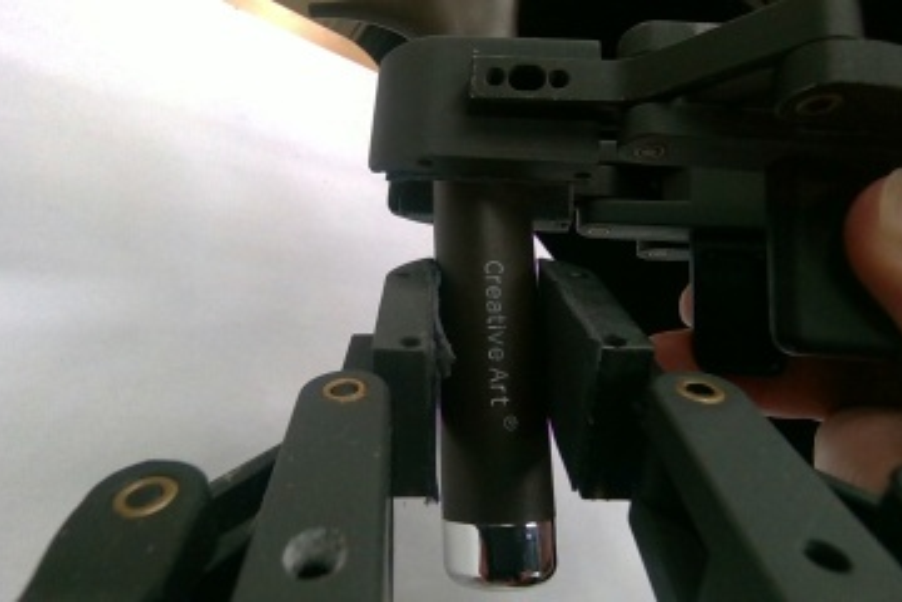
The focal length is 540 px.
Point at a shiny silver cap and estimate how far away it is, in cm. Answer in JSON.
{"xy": [499, 555], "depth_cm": 8.2}
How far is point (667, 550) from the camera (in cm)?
6.8
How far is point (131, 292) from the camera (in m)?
0.150
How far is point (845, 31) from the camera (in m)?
0.061
